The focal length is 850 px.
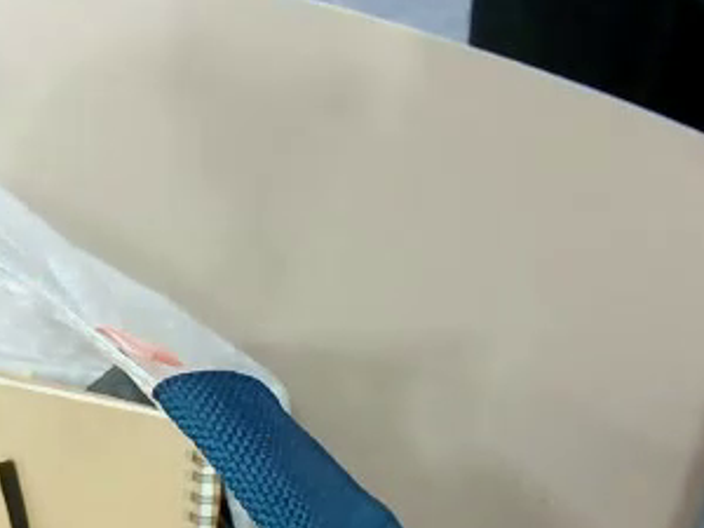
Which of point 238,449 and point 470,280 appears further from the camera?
point 470,280

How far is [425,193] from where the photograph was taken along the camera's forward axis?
0.385 m

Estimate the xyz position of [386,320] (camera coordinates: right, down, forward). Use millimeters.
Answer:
(15, 24, 373)

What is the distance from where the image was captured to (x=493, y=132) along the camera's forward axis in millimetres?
386

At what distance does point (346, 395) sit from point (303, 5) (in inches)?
7.91

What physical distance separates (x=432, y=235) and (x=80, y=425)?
173mm

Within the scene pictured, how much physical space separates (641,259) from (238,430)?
265 millimetres

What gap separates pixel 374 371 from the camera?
1.208 feet

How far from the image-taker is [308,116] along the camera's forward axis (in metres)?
0.408

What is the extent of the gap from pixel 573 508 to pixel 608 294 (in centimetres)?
9.2

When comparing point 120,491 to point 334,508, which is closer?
point 334,508

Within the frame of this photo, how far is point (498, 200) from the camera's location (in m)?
0.377

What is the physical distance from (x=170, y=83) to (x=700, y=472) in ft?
1.041

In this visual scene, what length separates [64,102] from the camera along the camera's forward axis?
446 mm

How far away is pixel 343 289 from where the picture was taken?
38.1 centimetres

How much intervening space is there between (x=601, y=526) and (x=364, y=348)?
128 millimetres

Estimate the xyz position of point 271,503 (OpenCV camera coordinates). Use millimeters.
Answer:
(-13, 38, 133)

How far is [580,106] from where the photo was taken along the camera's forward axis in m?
0.380

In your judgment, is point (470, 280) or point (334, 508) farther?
point (470, 280)

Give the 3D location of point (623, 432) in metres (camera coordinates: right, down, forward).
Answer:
(0.115, 0.068, 0.341)

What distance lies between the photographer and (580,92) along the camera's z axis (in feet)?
1.252
